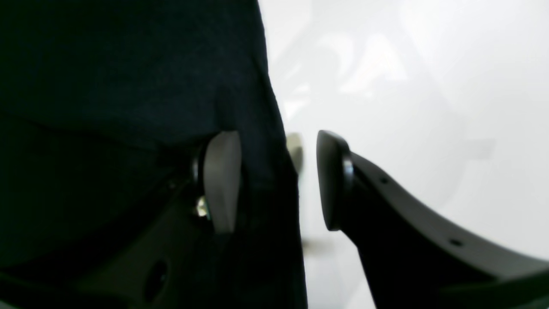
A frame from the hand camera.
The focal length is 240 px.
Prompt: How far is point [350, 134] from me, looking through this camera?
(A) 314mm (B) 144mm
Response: B

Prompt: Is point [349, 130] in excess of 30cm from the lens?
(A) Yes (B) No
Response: B

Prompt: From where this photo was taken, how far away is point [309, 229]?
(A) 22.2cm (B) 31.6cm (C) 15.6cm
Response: C

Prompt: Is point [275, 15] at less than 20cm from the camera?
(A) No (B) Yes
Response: B

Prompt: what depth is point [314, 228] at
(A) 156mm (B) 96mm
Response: A

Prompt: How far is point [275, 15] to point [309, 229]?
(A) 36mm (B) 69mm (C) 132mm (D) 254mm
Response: C

